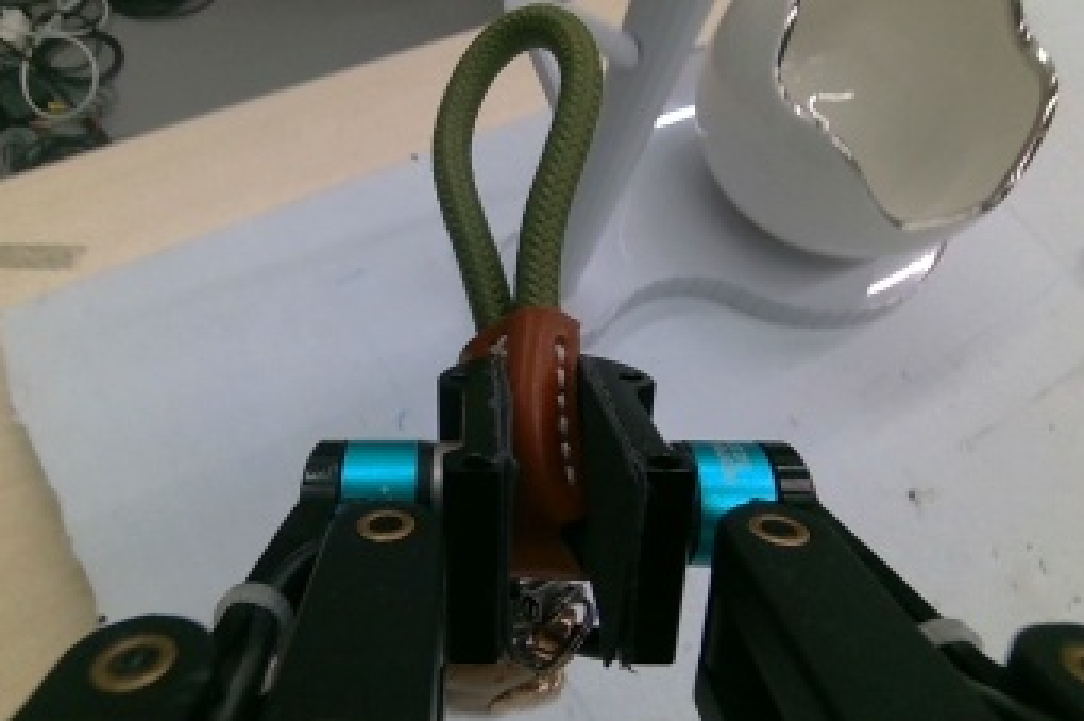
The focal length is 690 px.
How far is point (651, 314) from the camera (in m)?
0.312
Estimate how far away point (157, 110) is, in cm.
112.5
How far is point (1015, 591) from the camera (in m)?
0.281
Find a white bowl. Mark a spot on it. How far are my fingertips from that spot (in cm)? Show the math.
Where the fingertips would meet: at (531, 428), depth ≈ 11.4 cm
White bowl: at (897, 122), depth ≈ 31.7 cm
Forward = object depth - fingertip depth = 31.7 - 11.4 = 20.3 cm
Right of the fingertips ≈ 18.7 cm
Down from the fingertips ≈ -12.8 cm
Total distance = sqrt(forward^2 + right^2 + down^2) = sqrt(20.3^2 + 18.7^2 + (-12.8)^2) = 30.4 cm
